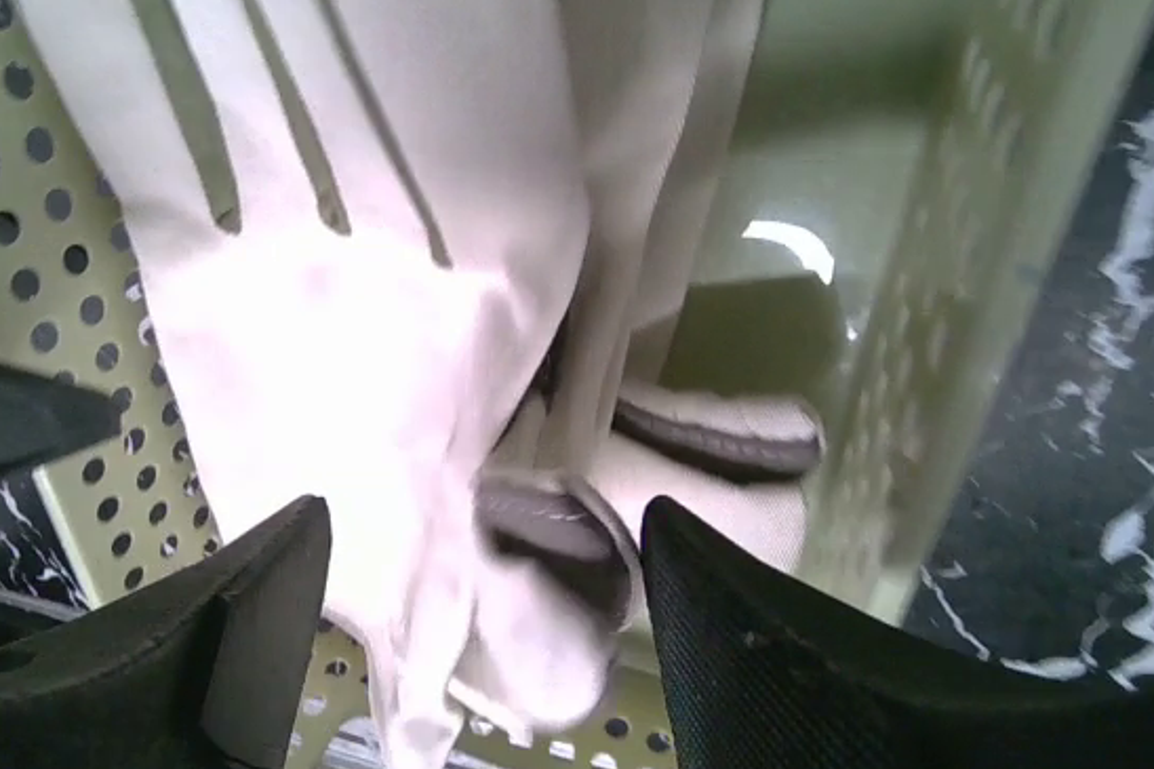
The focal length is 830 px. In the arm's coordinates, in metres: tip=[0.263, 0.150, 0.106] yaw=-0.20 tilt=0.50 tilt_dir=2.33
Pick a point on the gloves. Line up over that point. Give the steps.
Gloves: at (394, 270)
Where the gripper would land: (586, 370)
Error right in the image ≈ -0.046 m
Error up in the image ≈ 0.019 m
Image right, in the arm's axes = (cos(yaw), sin(yaw)) = (cos(-0.20), sin(-0.20)) = (0.980, -0.199)
Image up, in the arm's axes = (-sin(yaw), cos(yaw)) = (0.199, 0.980)
Move = error right × image right + error up × image up = -0.046 × (0.980, -0.199) + 0.019 × (0.199, 0.980) = (-0.041, 0.028) m
Goal = tip + move = (0.263, 0.150) + (-0.041, 0.028) = (0.222, 0.178) m
Distance to move = √((-0.041)² + 0.028²) = 0.050 m
Already lined up (within 0.02 m)? 0.050 ≥ 0.02, so no
